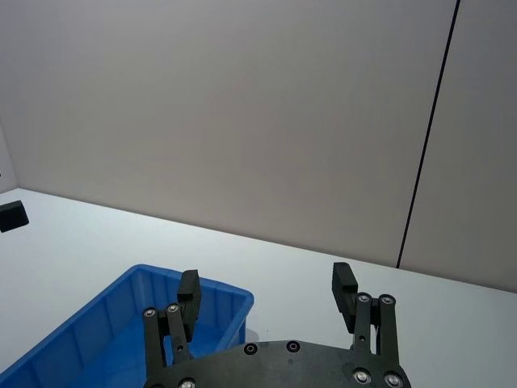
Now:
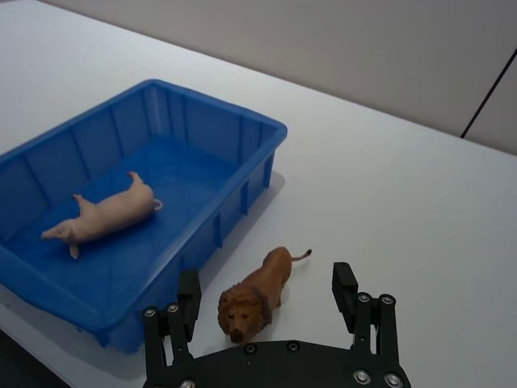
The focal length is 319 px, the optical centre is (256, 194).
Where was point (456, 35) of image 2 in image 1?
[368, 196]
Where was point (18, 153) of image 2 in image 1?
[27, 362]
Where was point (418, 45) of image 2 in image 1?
[344, 204]
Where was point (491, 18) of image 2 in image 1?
[386, 185]
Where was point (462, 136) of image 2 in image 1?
[397, 266]
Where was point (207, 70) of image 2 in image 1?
[179, 237]
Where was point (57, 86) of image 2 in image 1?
[46, 272]
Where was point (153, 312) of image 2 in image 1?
on the gripper
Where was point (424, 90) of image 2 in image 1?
[357, 235]
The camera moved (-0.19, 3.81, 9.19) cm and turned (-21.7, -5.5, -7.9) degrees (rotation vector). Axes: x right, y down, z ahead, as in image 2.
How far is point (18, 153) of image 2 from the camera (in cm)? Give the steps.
Match in image 1: (27, 362)
Lens distortion: small
With the camera's turn undone = (27, 362) rotated by (21.7, 5.5, 7.9) degrees = (79, 198)
Parallax in x = 79 - 18 = 61 px
Pixels from centre = 79 - 256 = -177 px
Depth = (focal length · move right - pixels from centre · move ahead) / parallax = (319 · (-0.19) - (-177) · 9.19) / 61 = (-60.61 - (-1626.63)) / 61 = 1566.02 / 61 = 25.7 cm
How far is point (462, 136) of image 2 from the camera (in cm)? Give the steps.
Match in image 1: (397, 266)
Lens distortion: small
With the camera's turn undone = (397, 266) rotated by (21.7, 5.5, 7.9) degrees = (428, 166)
Parallax in x = 428 - 462 = -34 px
Pixels from centre = 428 - 256 = 172 px
Depth = (focal length · move right - pixels from centre · move ahead) / parallax = (319 · (-0.19) - 172 · 9.19) / (-34) = (-60.61 - 1580.68) / (-34) = -1641.29 / (-34) = 48.3 cm
